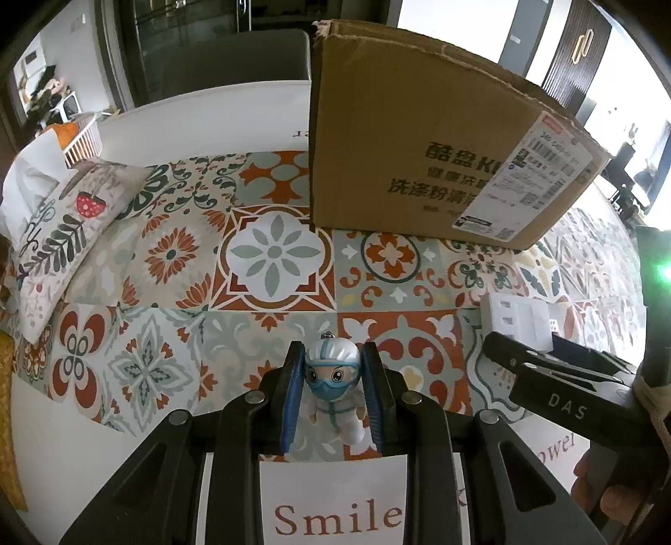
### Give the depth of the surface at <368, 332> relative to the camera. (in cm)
17.4 centimetres

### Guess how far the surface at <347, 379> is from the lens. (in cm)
10.2 centimetres

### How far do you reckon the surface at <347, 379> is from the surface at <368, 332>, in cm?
7.5 centimetres

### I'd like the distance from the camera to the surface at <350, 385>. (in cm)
10.3 centimetres

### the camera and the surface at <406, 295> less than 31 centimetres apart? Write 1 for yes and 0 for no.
1

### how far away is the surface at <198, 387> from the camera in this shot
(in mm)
145 millimetres

